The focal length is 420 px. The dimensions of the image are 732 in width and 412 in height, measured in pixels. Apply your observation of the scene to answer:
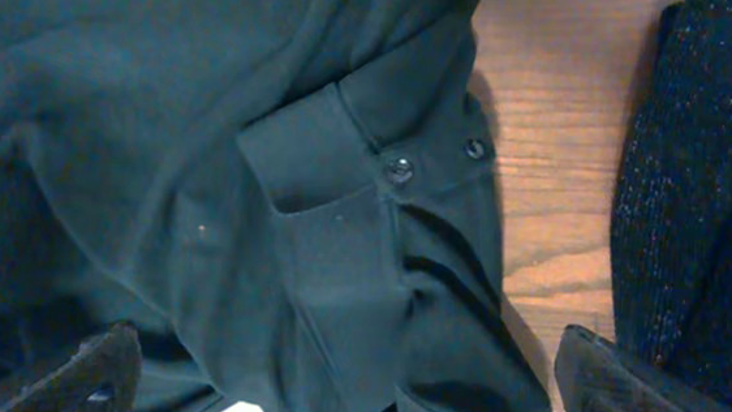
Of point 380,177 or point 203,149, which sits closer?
point 380,177

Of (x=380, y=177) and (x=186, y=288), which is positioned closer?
(x=380, y=177)

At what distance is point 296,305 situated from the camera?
0.25 metres

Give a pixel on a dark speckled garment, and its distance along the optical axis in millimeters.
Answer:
(703,164), 239 millimeters

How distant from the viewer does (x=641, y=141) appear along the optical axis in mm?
245

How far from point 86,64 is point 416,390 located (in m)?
0.28

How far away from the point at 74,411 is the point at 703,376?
283mm

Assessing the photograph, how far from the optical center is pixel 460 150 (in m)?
0.24

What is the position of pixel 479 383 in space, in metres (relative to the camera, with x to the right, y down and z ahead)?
(0.065, 0.102, 0.246)

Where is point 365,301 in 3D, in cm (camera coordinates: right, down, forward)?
(-0.1, 5.6, 25.0)

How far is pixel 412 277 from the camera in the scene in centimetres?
24.7

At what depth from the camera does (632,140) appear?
0.25m

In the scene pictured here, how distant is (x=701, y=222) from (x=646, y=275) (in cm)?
4.0

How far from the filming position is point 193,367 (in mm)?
270

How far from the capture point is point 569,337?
94mm

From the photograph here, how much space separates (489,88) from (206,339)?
0.23 metres

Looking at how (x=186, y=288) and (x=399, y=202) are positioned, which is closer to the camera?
(x=399, y=202)

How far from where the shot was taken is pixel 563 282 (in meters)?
0.27
